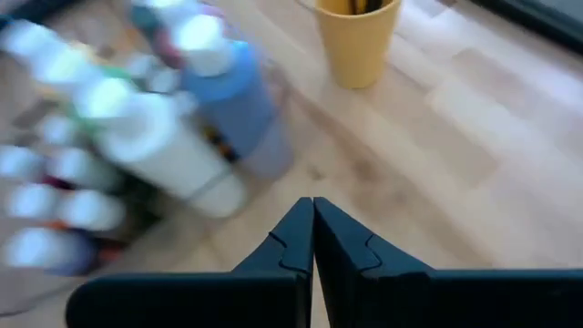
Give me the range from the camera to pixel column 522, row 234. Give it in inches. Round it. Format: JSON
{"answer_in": 9}
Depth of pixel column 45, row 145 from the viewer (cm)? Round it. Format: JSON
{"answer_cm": 37}
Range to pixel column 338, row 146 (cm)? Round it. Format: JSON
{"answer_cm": 30}
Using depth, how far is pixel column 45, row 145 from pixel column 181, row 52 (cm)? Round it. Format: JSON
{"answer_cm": 34}
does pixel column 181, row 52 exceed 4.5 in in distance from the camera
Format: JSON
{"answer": true}
